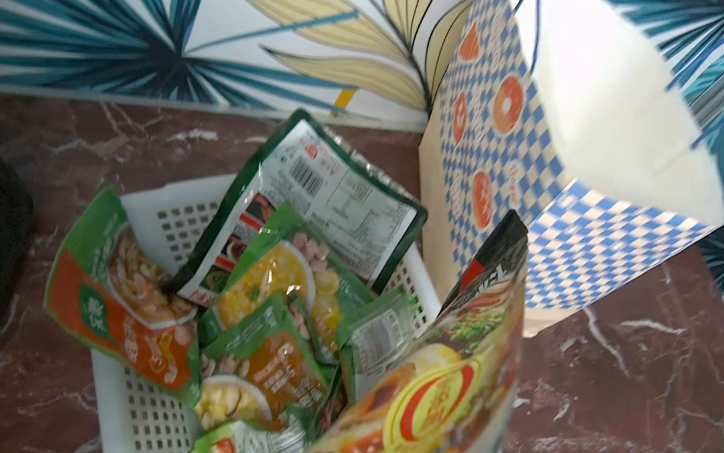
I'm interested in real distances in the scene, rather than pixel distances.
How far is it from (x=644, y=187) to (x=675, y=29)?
14.42 inches

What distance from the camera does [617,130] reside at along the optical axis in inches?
17.06

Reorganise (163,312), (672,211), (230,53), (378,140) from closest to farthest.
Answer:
1. (672,211)
2. (163,312)
3. (230,53)
4. (378,140)

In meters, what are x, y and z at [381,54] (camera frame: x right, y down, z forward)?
(0.032, -0.223, 0.570)

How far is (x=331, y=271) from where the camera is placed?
0.387 metres

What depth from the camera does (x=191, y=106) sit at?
599 millimetres

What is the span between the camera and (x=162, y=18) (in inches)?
20.36

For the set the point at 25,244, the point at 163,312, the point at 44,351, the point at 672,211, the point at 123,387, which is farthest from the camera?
the point at 25,244

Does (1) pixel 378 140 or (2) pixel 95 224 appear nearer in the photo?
(2) pixel 95 224

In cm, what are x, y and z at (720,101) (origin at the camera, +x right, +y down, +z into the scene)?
(67.8, -22.6, 64.6)

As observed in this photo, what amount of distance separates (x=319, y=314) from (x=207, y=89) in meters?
0.363

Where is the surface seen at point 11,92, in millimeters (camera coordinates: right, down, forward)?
(-390, -141, 556)

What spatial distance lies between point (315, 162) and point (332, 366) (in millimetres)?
173

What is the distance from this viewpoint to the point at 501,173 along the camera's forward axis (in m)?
0.328

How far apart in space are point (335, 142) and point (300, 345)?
0.172m

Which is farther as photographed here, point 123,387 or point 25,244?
point 25,244

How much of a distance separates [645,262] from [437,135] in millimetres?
288

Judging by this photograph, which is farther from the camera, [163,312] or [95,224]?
[163,312]

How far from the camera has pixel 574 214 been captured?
10.41 inches

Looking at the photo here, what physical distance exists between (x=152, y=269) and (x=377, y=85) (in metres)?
0.375

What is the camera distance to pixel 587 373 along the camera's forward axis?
0.483 metres

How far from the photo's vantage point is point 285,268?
1.277 ft

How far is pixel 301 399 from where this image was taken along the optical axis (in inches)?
13.92
